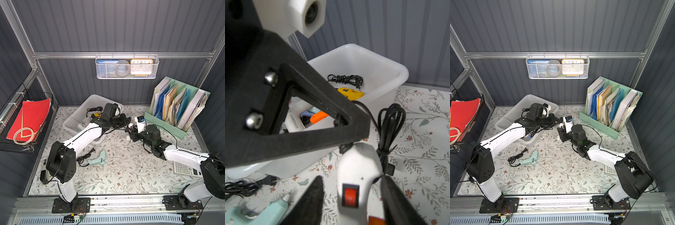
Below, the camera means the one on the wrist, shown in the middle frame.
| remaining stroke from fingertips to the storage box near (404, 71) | 0.24 m. |
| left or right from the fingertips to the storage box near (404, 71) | Right. |
